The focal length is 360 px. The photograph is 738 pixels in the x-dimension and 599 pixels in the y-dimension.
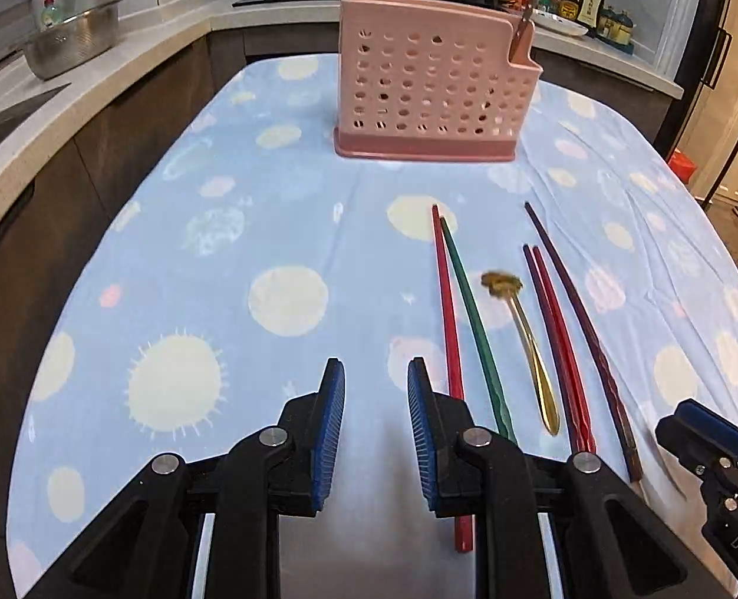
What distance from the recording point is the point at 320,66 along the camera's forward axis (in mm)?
432

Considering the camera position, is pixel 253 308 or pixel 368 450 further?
pixel 253 308

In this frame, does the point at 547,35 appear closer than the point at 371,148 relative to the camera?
No

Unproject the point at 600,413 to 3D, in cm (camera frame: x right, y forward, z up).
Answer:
(14.0, 18.1, -7.2)

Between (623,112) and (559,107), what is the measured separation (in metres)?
0.593

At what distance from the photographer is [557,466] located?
0.072 metres

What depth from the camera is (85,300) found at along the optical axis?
0.673 ft

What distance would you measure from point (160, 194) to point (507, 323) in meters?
0.298

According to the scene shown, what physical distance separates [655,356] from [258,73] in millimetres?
570

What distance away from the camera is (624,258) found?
0.262 m

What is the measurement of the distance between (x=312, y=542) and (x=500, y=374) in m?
0.136

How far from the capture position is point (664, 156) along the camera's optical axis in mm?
849

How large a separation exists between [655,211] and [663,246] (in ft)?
0.223

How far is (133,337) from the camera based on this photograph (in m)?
0.194

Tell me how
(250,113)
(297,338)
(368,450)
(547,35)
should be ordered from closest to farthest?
(368,450), (297,338), (250,113), (547,35)

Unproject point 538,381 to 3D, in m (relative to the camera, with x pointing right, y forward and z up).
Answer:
(0.099, 0.193, -0.050)

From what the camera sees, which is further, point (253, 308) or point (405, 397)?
point (253, 308)

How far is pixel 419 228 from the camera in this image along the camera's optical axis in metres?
0.263

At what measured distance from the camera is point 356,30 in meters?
0.219

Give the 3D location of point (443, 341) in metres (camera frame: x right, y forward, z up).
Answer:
(0.043, 0.209, -0.025)

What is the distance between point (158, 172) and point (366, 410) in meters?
0.291

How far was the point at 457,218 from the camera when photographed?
0.273 m

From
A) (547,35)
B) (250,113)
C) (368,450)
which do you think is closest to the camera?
(368,450)
